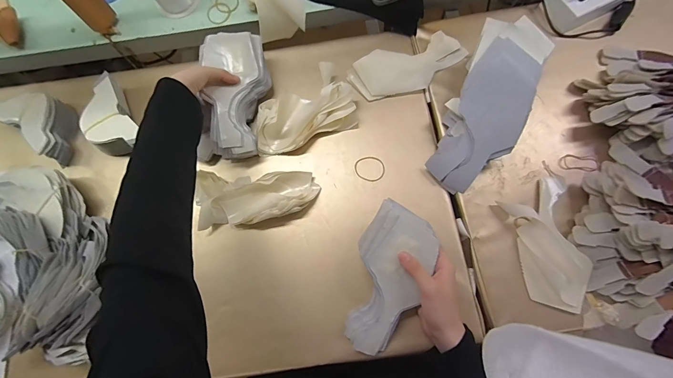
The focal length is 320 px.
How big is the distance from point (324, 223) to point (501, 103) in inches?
12.19

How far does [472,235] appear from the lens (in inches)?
18.56

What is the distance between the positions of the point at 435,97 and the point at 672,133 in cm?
32.3

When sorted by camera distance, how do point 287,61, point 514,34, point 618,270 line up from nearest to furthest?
1. point 618,270
2. point 514,34
3. point 287,61

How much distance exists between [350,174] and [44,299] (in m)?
0.433

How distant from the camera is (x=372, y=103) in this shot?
539mm

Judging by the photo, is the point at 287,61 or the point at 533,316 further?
the point at 287,61

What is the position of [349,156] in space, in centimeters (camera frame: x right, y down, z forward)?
(2.0, -5.3, 52.0)

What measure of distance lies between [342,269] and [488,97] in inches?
12.73

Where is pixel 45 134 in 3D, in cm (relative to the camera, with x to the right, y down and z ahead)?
(-45.4, -8.5, 50.3)

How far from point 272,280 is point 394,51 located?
1.447 feet

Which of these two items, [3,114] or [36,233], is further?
[3,114]

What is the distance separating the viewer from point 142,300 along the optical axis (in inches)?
9.96

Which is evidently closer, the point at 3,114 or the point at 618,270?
the point at 618,270

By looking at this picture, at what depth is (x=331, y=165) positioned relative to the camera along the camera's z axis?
20.30 inches

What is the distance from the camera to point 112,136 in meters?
0.498

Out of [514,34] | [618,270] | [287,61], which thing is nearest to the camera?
[618,270]

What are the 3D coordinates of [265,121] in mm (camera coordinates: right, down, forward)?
(-110, -104, 496)

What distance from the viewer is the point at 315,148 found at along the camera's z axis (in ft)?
1.727

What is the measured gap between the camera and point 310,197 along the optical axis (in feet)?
1.614

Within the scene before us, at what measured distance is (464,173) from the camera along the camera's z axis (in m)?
0.473

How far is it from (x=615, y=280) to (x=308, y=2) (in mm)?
631

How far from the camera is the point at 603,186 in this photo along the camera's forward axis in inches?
16.96
